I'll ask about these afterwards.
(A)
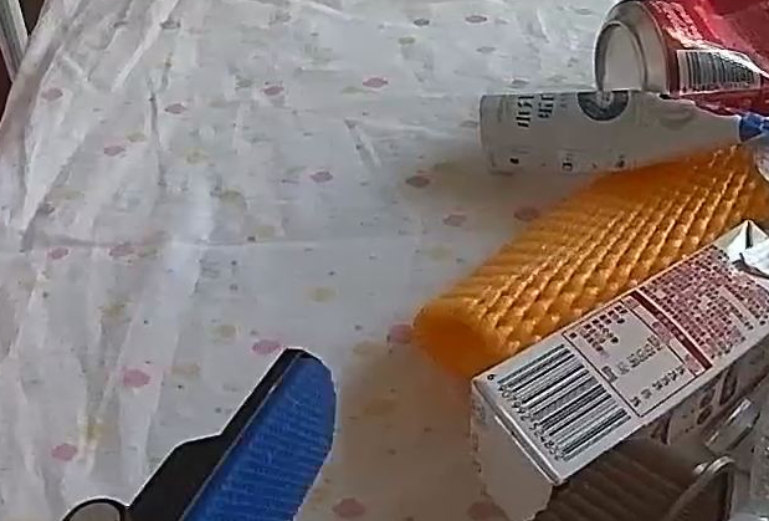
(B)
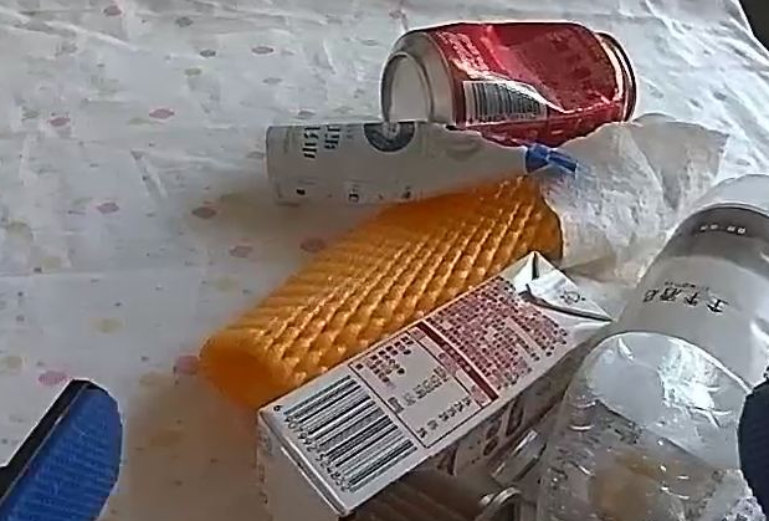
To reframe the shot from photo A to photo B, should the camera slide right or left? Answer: right
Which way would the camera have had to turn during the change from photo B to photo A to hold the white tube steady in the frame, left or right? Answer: right
